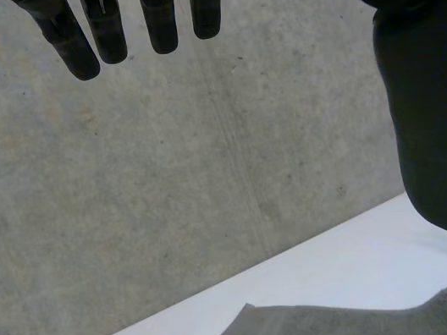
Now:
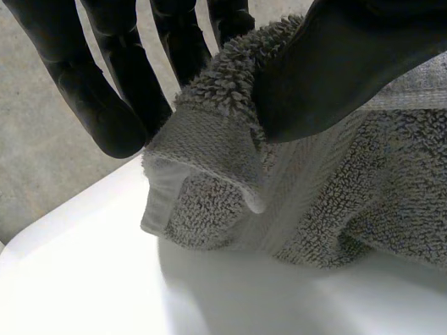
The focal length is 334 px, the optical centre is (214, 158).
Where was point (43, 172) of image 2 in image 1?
[64, 316]
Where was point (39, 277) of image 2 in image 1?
out of view
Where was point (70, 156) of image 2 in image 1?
[95, 303]
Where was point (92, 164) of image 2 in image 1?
[115, 313]
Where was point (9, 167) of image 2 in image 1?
[33, 306]
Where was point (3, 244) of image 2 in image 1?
out of view
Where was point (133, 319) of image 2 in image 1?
out of view
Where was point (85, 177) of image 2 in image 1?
[104, 325]
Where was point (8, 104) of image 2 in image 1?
[50, 244]
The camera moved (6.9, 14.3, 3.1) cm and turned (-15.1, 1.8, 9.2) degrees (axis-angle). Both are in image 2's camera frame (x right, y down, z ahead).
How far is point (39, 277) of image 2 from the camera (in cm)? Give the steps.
Match in image 1: out of view, so can't triangulate
Depth by eye ≈ 44.4 cm
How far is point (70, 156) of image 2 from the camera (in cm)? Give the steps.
Match in image 1: (95, 303)
Lens distortion: small
Without the rotation = (95, 303) rotated by (15.1, -1.8, -9.2) degrees = (109, 225)
Shift in y = 225 - 156 = 69 px
Pixels from centre = 225 - 158 = 67 px
Depth = (focal length · move down - pixels from centre · move ahead) / shift = (334 · 14.3 - 67 · 3.1) / 69 = (4776.2 - 207.7) / 69 = 4568.5 / 69 = 66.2 cm
